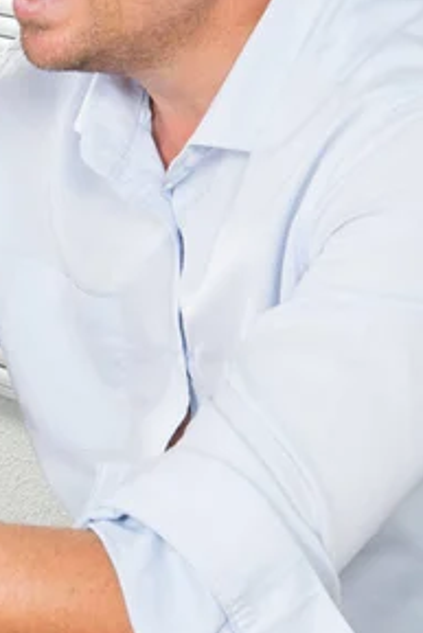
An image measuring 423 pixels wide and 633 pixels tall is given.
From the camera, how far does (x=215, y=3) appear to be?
1.58 m

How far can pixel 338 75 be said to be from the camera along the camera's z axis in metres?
1.46

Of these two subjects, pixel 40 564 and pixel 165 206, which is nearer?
pixel 40 564

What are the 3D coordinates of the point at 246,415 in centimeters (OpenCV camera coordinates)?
(2, 6, 120)

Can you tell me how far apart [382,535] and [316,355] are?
30 centimetres

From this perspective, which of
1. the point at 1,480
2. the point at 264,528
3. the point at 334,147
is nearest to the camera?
the point at 264,528

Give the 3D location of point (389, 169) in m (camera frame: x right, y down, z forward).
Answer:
(0.13, -0.10, 1.34)

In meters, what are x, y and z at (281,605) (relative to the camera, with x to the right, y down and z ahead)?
(0.04, 0.17, 1.15)

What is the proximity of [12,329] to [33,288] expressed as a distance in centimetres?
4

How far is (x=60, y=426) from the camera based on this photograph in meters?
1.63

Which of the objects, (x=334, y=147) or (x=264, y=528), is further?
(x=334, y=147)

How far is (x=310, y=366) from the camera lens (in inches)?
48.0

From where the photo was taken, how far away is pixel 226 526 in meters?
1.15

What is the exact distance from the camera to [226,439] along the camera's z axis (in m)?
1.18

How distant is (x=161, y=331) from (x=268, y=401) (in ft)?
1.16

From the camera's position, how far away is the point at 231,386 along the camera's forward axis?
3.99 ft

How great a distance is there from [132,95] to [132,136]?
0.20ft

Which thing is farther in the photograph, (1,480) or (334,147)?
(1,480)

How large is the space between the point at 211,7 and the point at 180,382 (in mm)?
317

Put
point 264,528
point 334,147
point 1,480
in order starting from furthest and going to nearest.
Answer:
point 1,480, point 334,147, point 264,528

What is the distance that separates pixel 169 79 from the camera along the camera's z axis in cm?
159

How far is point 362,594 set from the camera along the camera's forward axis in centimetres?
150

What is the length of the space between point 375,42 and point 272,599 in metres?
0.51
